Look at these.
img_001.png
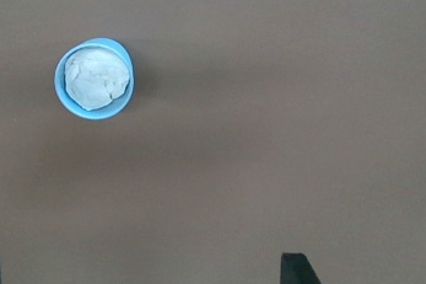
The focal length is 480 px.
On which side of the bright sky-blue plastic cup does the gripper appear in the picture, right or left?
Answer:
right
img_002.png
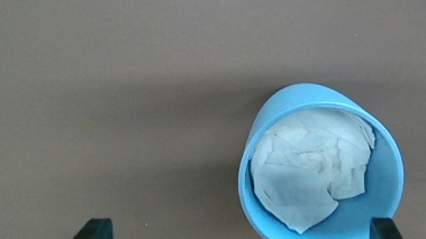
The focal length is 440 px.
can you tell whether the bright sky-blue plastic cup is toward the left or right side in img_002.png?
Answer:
right
